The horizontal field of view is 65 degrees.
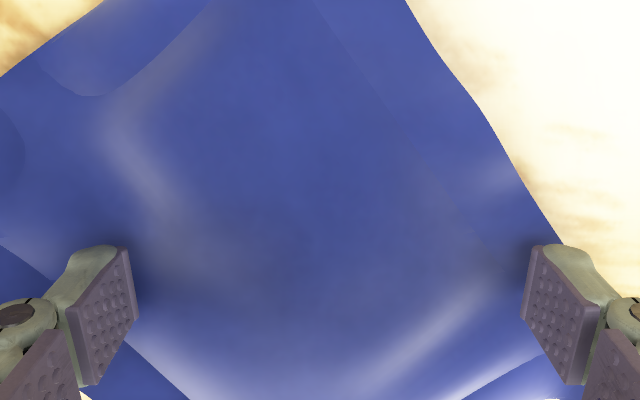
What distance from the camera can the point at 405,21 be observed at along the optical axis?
0.349 feet

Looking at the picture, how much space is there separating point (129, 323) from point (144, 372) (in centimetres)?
2.8

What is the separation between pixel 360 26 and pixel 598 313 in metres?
0.08

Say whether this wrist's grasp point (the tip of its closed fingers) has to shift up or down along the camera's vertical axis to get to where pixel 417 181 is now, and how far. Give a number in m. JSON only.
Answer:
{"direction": "up", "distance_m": 0.026}

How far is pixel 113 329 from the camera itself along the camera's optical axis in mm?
124

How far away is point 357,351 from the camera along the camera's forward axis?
140mm

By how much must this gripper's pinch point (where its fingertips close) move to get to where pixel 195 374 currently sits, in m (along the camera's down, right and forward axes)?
(0.030, -0.039, 0.011)

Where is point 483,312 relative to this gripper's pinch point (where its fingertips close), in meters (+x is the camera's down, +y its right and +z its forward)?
(0.012, 0.046, 0.012)

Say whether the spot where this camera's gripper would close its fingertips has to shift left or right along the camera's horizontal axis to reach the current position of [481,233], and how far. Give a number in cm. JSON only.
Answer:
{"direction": "right", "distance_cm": 4.2}

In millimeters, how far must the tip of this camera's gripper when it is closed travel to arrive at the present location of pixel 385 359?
29

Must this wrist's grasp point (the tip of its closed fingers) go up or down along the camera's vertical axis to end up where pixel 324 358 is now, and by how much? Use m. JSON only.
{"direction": "down", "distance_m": 0.022}

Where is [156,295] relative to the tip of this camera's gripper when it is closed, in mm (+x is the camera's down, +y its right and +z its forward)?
(6, -49, 7)

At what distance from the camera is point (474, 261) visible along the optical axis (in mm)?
140

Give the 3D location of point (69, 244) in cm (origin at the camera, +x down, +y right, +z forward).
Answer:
(1.2, -6.7, 13.5)

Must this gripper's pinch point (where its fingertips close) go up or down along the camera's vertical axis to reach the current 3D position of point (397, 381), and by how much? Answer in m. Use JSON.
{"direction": "down", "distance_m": 0.033}

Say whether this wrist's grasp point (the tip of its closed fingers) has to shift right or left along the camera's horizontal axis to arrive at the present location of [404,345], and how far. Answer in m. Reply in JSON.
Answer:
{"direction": "right", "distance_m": 0.021}

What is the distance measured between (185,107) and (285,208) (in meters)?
0.03

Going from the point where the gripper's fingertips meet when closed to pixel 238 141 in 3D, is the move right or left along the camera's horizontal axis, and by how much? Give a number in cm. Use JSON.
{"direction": "left", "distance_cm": 2.1}

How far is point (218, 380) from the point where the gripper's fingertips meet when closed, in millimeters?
46

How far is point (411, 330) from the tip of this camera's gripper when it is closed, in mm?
27
